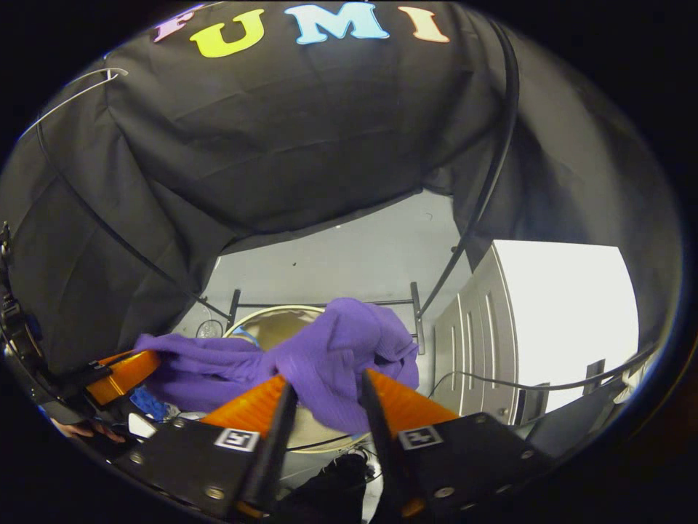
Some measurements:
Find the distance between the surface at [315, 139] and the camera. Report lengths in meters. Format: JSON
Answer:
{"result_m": 0.851}
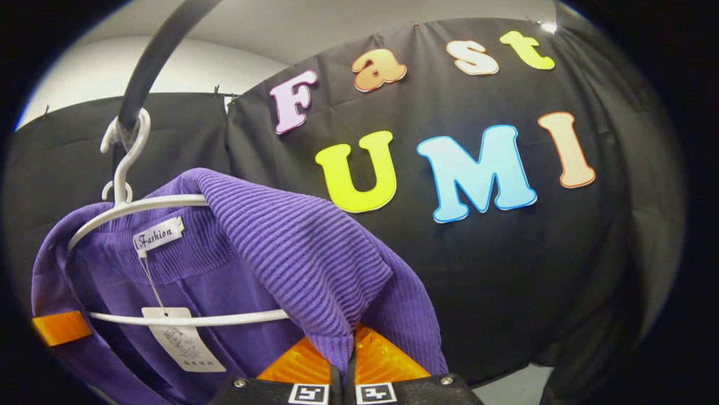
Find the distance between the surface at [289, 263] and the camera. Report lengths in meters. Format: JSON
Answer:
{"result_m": 0.093}
